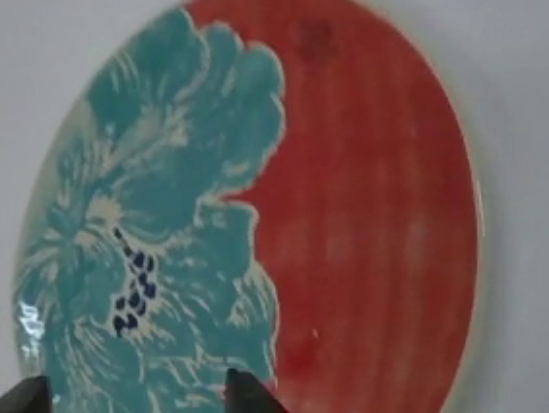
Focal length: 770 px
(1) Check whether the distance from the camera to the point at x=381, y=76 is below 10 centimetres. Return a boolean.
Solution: False
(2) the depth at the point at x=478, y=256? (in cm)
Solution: 22.2
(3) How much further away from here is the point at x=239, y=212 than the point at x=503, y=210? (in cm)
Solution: 4.6
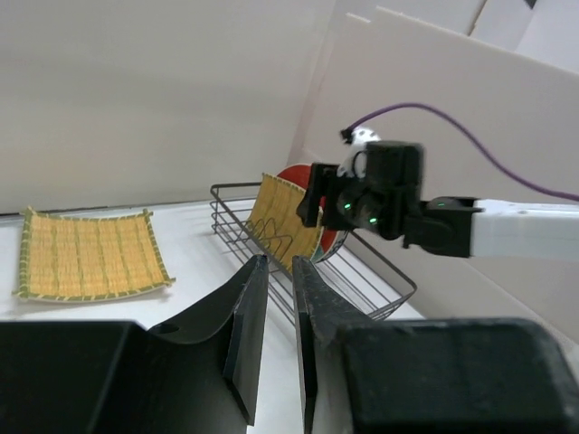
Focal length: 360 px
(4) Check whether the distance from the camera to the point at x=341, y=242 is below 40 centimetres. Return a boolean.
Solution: False
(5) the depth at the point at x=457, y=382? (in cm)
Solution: 3.0
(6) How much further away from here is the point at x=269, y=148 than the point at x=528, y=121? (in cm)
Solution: 35.0
